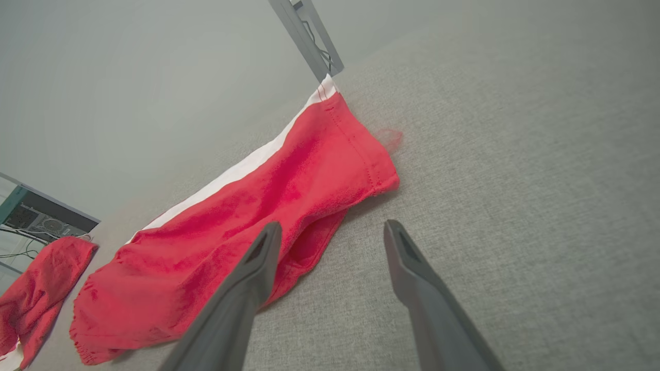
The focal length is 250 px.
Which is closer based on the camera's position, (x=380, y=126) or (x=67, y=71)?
(x=380, y=126)

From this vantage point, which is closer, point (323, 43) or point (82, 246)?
point (82, 246)

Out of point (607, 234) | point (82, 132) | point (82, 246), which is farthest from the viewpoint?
point (82, 132)

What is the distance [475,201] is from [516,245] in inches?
1.08

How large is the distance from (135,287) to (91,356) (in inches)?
3.29

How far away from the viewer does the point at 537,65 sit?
0.147 meters

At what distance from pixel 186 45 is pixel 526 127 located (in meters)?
0.637

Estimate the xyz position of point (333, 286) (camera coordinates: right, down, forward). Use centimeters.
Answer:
(0.2, 4.5, 14.0)

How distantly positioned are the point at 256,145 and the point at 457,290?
0.873ft

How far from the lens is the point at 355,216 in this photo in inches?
6.33

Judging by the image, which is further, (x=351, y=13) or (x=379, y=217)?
(x=351, y=13)

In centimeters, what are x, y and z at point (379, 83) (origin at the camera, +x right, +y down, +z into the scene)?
(4.7, -11.7, 24.2)

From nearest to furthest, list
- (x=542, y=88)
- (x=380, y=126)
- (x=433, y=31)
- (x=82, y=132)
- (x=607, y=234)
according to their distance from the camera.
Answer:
1. (x=607, y=234)
2. (x=542, y=88)
3. (x=380, y=126)
4. (x=433, y=31)
5. (x=82, y=132)

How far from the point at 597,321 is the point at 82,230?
1622mm

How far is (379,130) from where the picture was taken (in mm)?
198

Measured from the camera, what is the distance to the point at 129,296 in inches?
7.53

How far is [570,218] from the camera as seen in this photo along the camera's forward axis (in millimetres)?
100

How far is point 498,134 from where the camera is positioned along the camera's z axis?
13.7 cm

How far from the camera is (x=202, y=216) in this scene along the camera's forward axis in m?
0.217

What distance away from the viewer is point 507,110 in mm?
143

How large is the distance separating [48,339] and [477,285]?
0.529 meters

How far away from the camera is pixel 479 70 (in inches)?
6.82

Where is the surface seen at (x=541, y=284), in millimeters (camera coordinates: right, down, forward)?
(80, 30, 94)
